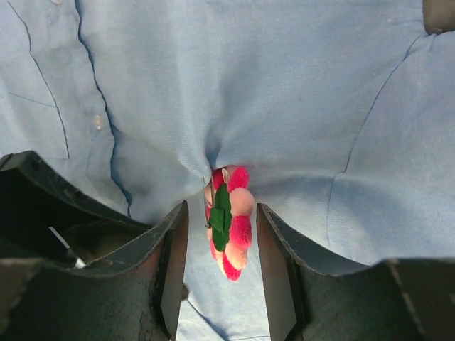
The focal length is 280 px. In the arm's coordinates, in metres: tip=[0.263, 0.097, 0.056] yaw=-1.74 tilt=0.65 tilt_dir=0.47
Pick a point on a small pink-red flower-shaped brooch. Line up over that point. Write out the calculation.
Small pink-red flower-shaped brooch: at (229, 231)
Spot straight below the gripper: (228, 203)
Gap right in the picture ≈ 0.002 m
Gap up in the picture ≈ -0.014 m
Picture right, in the arm's axes = (cos(yaw), sin(yaw)) = (cos(-1.74), sin(-1.74)) = (-0.168, -0.986)
Picture up, in the arm's axes = (-sin(yaw), cos(yaw)) = (0.986, -0.168)
Move = gap right × picture right + gap up × picture up = 0.002 × (-0.168, -0.986) + (-0.014) × (0.986, -0.168) = (-0.014, 0.000) m
New position = tip + move = (0.263, 0.097) + (-0.014, 0.000) = (0.249, 0.097) m
Distance to move = √((-0.014)² + 0.000²) = 0.014 m
Already lined up (within 0.02 m)? 0.014 < 0.02, so yes
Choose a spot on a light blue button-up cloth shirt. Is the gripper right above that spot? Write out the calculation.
Light blue button-up cloth shirt: at (284, 92)
Spot straight below the gripper: (228, 203)
Gap right in the picture ≈ 0.021 m
Gap up in the picture ≈ 0.058 m
Picture right, in the arm's axes = (cos(yaw), sin(yaw)) = (cos(-1.74), sin(-1.74)) = (-0.168, -0.986)
Picture up, in the arm's axes = (-sin(yaw), cos(yaw)) = (0.986, -0.168)
Move = gap right × picture right + gap up × picture up = 0.021 × (-0.168, -0.986) + 0.058 × (0.986, -0.168) = (0.054, -0.030) m
New position = tip + move = (0.263, 0.097) + (0.054, -0.030) = (0.317, 0.067) m
Distance to move = √(0.054² + (-0.030)²) = 0.062 m
Lined up (within 0.02 m)? 0.062 ≥ 0.02, so no
